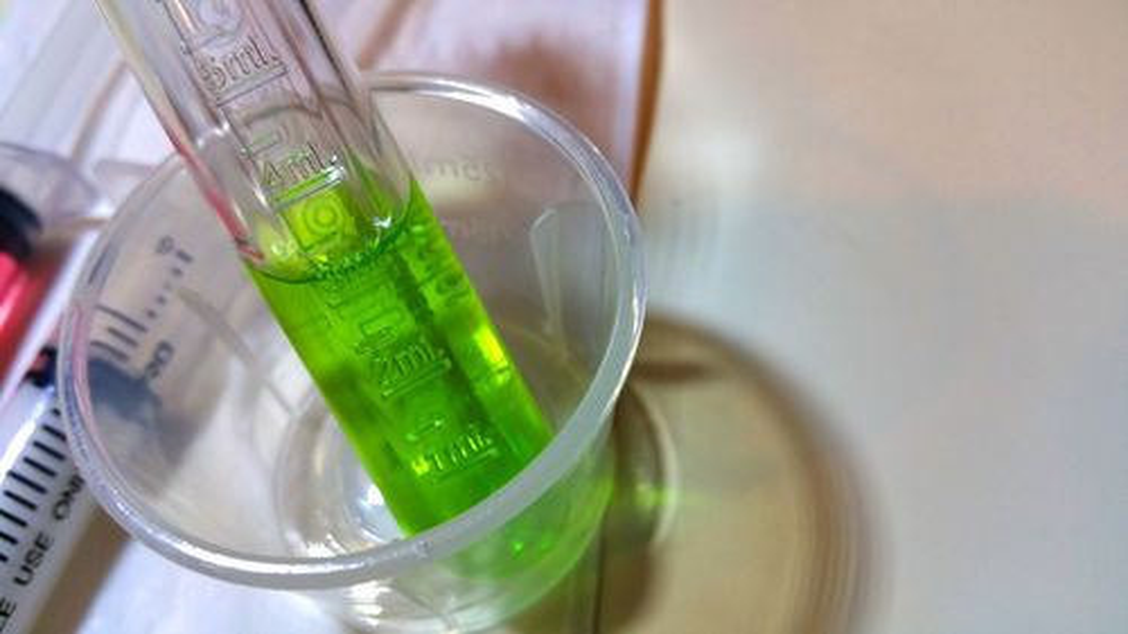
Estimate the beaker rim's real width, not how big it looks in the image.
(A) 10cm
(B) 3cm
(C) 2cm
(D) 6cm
(B) 3cm
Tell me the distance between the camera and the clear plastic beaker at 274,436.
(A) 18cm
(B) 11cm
(B) 11cm
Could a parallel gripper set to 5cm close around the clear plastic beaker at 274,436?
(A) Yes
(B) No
(A) Yes
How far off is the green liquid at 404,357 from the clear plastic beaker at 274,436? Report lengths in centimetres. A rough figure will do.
2cm
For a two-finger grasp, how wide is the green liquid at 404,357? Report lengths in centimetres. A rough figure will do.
1cm
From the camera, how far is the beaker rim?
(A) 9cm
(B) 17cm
(A) 9cm
